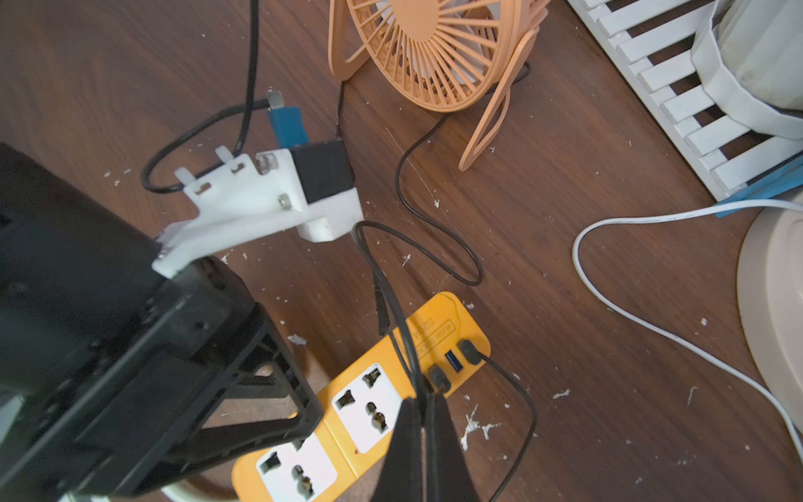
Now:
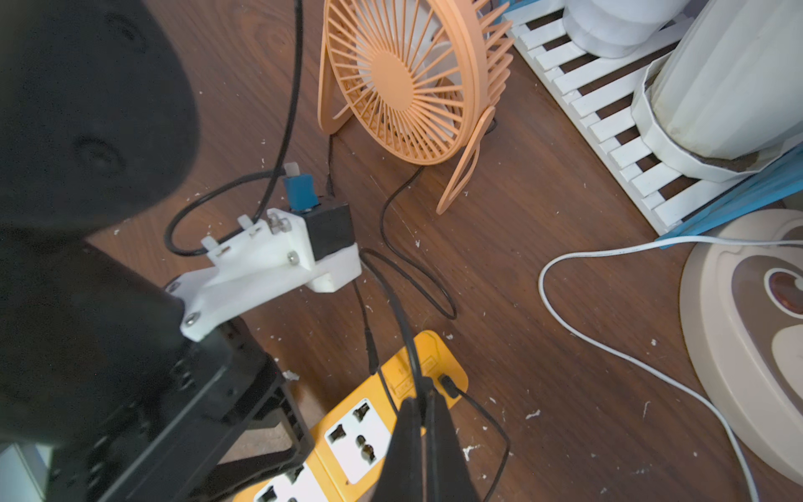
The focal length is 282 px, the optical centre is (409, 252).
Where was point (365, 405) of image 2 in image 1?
[376, 371]
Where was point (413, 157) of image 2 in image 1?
[434, 104]
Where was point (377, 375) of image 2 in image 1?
[388, 338]
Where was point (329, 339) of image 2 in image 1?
[337, 303]
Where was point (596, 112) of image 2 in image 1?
[648, 57]
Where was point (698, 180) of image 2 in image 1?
[769, 136]
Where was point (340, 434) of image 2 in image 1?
[349, 400]
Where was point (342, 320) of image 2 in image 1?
[353, 283]
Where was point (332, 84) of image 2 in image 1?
[345, 20]
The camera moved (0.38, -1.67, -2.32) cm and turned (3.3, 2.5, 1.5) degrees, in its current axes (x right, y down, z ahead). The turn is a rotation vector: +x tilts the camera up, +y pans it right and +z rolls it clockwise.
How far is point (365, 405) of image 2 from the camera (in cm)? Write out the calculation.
In image 1: (376, 371)
Lens distortion: small, but non-square pixels can throw off triangulation
Depth: about 18.0 cm
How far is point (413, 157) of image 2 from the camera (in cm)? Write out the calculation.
In image 1: (434, 104)
Lens distortion: small, but non-square pixels can throw off triangulation
Depth: about 24.1 cm
